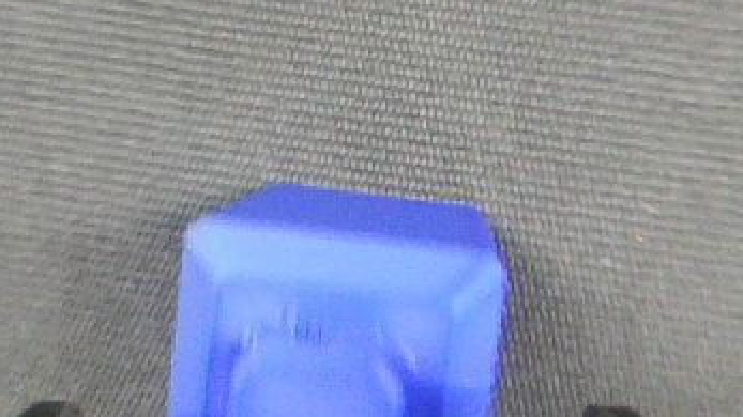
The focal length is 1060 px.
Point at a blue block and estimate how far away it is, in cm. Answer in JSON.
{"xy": [341, 315], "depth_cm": 14.5}
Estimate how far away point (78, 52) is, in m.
0.22
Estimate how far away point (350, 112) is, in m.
0.22
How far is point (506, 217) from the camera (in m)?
0.22
